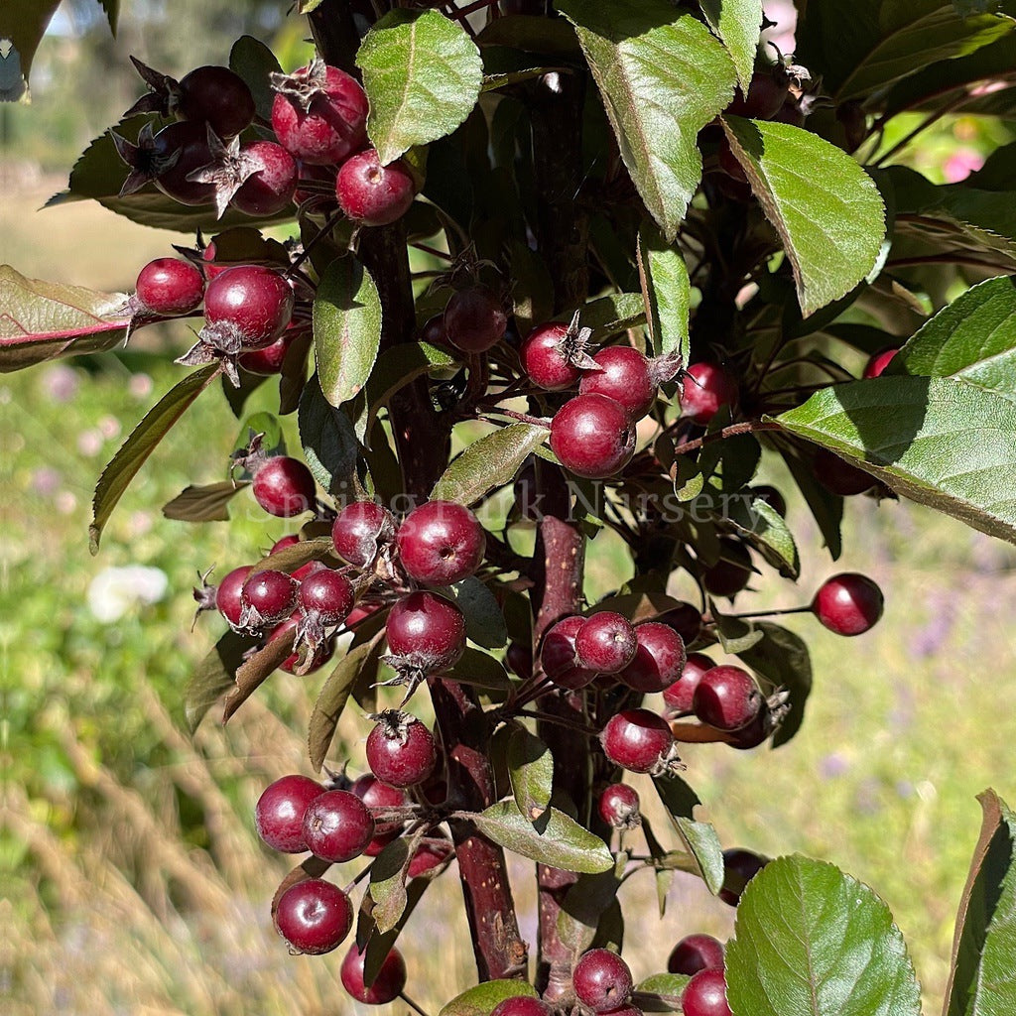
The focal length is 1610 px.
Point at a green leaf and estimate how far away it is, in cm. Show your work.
Position in the image: (813, 208)
Endpoints: (760, 121), (857, 282)
Apparent size = √((857 − 760)² + (282 − 121)²) = 188 px
Real size ≈ 4.1 cm
Distance = focal length × real size / apparent size = 1610 × 4.1 / 188 = 35.1 cm
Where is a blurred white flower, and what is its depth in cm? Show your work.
Position in the image: (124, 590)
Endpoints: (88, 602), (165, 576)
Apparent size = √((165 − 88)² + (602 − 576)²) = 81 px
Real size ≈ 7.1 cm
Distance = focal length × real size / apparent size = 1610 × 7.1 / 81 = 141.1 cm
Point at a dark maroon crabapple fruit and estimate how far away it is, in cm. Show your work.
Position in the image: (319, 114)
Endpoints: (293, 72), (347, 157)
Apparent size = √((347 − 293)² + (157 − 72)²) = 101 px
Real size ≈ 2.1 cm
Distance = focal length × real size / apparent size = 1610 × 2.1 / 101 = 33.5 cm
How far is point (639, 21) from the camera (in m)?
0.35
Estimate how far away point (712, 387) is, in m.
0.42
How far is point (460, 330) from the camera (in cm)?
36.7
